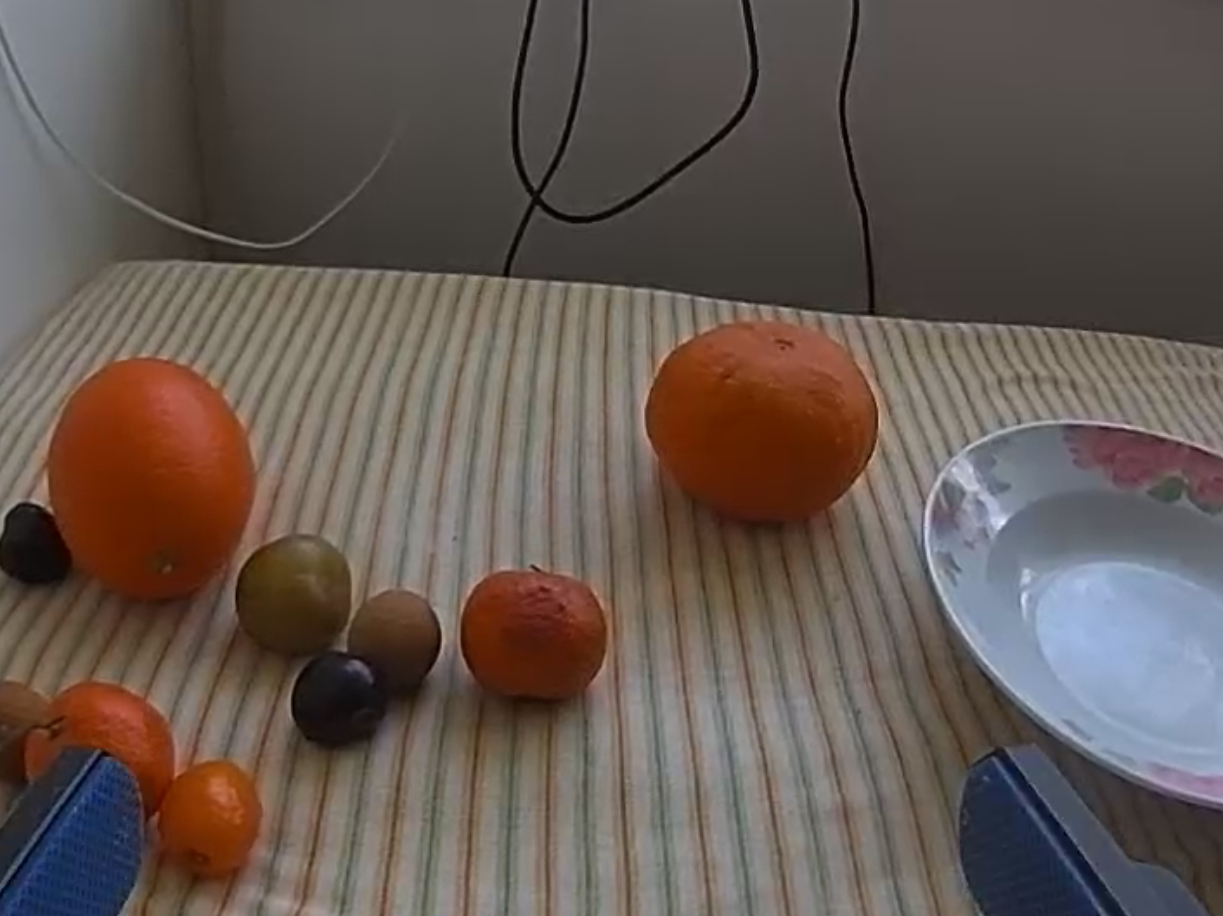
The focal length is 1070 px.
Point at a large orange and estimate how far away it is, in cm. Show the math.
Location: (759, 412)
Edges: (645, 421), (877, 421)
Size in the image = 877 - 645 = 232 px
Physical size ≈ 7.4 cm
Depth = focal length · physical size / size in the image = 1070 · 7.4 / 232 = 34.1 cm
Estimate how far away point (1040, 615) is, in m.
0.302
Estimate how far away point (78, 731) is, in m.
0.221
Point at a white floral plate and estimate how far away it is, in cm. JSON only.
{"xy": [1192, 624], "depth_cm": 30.0}
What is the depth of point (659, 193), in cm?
57.8
